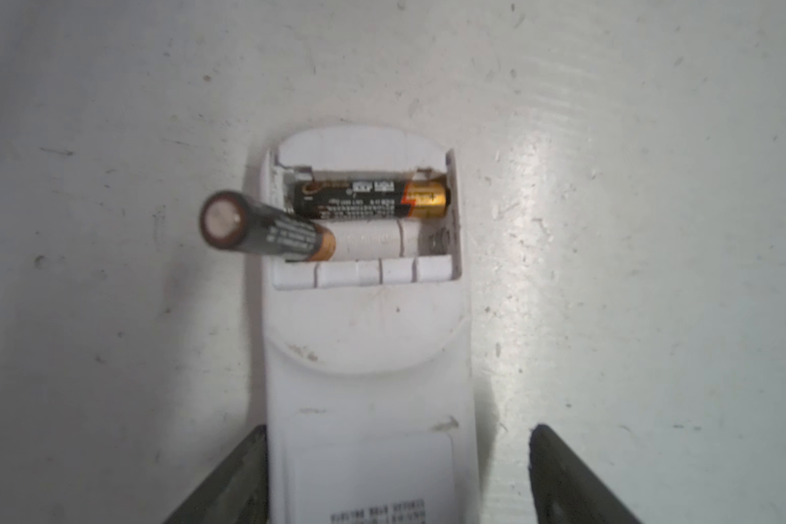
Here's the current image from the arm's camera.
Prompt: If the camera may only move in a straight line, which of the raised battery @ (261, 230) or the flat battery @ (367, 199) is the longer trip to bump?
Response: the flat battery

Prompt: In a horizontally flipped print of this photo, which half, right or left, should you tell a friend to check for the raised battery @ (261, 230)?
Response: right

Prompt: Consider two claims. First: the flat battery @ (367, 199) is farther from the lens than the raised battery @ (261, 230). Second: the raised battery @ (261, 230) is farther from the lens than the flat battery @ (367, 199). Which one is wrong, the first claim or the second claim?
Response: the second claim

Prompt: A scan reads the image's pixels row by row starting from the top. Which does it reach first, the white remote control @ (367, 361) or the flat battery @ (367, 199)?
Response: the flat battery

